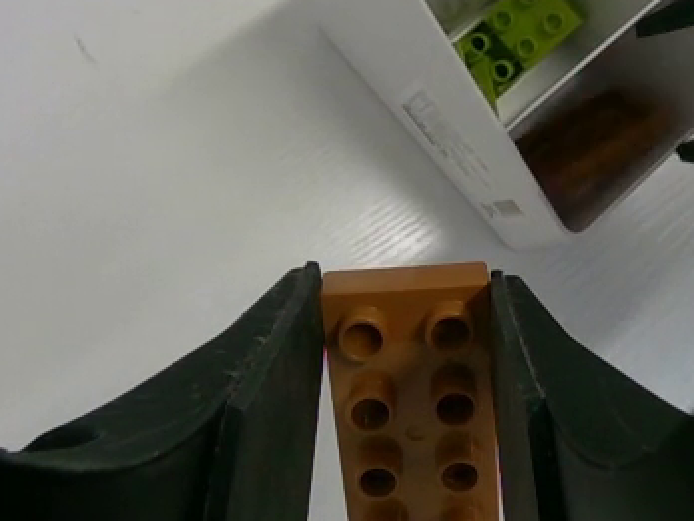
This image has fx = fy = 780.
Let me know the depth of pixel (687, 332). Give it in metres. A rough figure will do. around 0.35 metres
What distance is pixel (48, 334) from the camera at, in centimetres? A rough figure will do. around 33 centimetres
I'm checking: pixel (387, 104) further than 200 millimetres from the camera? yep
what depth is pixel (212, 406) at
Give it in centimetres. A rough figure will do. around 9 centimetres
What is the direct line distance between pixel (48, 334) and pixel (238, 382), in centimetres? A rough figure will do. around 25 centimetres
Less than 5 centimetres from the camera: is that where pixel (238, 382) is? nope
